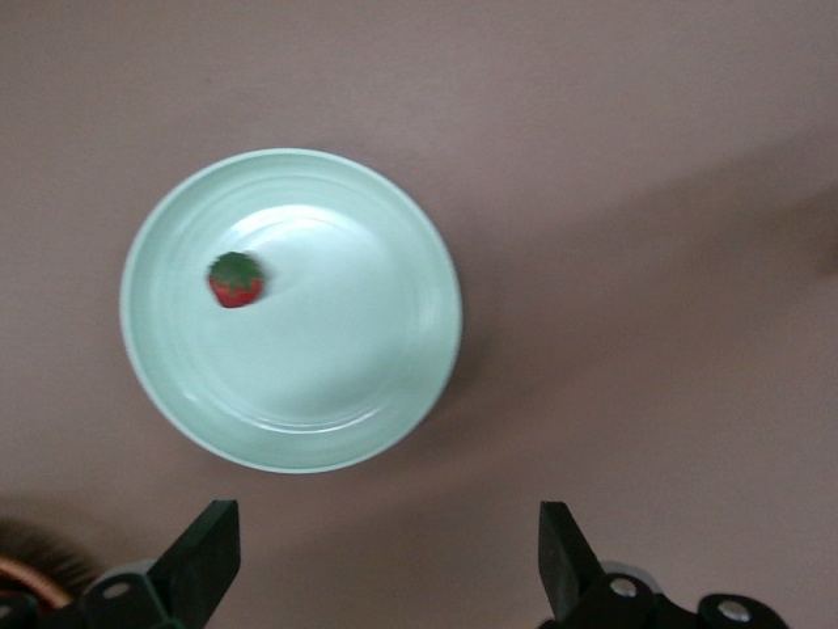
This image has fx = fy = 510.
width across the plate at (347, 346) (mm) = 199
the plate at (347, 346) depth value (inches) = 12.8
